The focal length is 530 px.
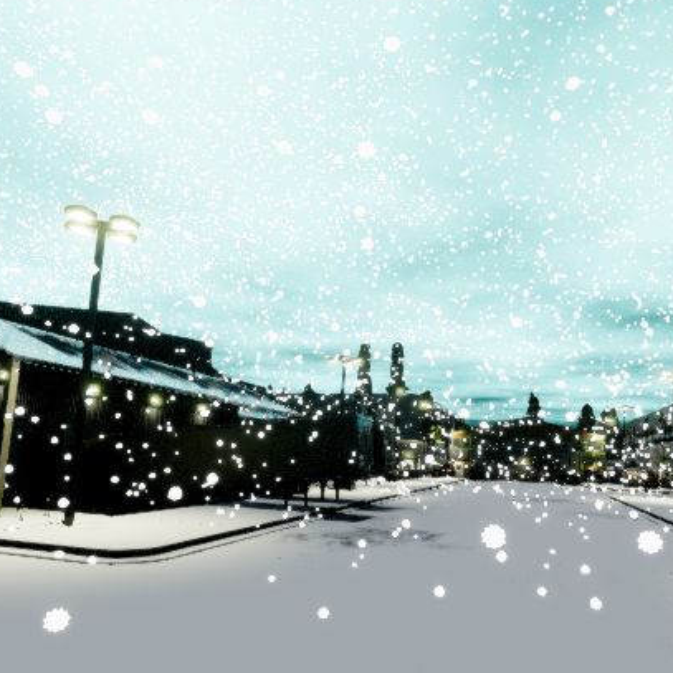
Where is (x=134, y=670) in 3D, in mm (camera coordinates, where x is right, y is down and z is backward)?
(-2450, 4124, -6281)

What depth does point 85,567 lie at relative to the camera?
11.9 meters

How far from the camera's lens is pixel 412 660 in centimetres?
666

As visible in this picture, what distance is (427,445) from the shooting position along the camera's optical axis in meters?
68.7

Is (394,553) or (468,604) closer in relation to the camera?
(468,604)

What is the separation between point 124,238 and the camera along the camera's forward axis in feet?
63.6

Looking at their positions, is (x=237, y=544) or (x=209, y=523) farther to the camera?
(x=209, y=523)

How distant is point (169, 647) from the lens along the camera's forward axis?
7083 mm

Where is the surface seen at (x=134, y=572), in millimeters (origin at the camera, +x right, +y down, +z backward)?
(-4389, 5272, -11486)

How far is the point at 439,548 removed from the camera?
15.7 m

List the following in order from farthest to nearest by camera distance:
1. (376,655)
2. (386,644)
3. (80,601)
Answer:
(80,601), (386,644), (376,655)

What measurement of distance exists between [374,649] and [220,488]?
3538 centimetres

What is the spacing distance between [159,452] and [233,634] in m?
19.3

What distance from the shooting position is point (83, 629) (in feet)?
25.6

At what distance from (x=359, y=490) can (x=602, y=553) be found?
24.5m

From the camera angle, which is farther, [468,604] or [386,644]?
[468,604]

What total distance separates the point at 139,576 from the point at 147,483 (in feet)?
49.9

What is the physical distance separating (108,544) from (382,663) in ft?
30.7

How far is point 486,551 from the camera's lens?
50.1 ft

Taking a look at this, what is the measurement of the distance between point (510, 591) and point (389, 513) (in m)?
15.3

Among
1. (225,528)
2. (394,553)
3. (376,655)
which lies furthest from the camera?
(225,528)

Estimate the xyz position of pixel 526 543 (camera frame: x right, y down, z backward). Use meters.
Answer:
(6.55, 7.18, -17.09)

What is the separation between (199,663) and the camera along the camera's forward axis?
6.51m
